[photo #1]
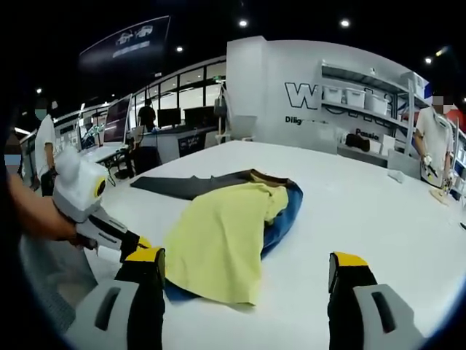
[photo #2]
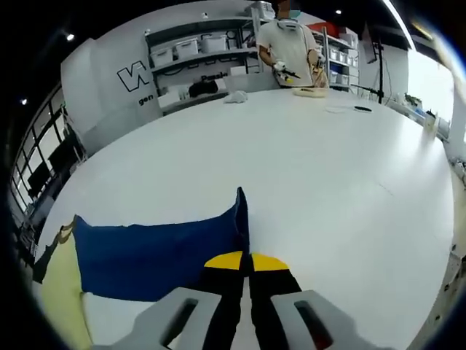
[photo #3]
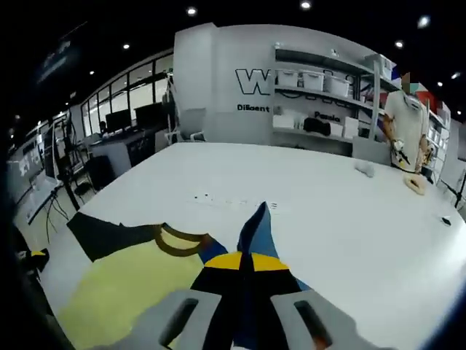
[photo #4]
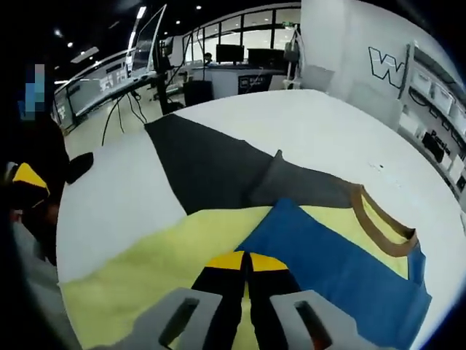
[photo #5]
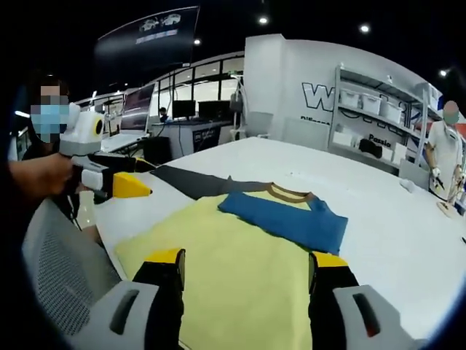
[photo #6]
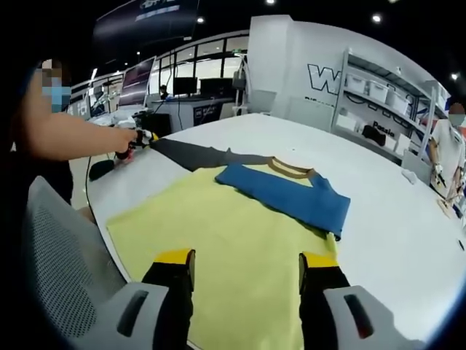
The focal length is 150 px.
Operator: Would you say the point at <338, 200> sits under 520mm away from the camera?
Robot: yep
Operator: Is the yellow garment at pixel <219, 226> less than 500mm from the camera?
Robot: yep
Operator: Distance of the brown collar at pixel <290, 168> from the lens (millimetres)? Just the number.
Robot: 408
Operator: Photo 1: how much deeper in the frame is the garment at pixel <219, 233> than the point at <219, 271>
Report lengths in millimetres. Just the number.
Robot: 69
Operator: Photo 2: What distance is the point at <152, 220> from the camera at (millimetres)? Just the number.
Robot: 201
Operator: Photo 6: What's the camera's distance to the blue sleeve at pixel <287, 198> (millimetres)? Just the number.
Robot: 297
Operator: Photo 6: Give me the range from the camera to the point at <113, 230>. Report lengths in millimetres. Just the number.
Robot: 193
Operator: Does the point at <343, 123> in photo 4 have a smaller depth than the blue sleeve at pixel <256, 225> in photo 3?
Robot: nope
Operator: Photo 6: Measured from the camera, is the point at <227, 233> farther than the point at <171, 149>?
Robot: nope
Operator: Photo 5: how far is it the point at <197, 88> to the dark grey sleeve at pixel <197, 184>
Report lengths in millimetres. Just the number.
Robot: 4400
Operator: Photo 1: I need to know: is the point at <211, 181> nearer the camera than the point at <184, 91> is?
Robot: yep
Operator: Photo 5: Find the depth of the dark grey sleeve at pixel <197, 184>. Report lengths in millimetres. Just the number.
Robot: 459
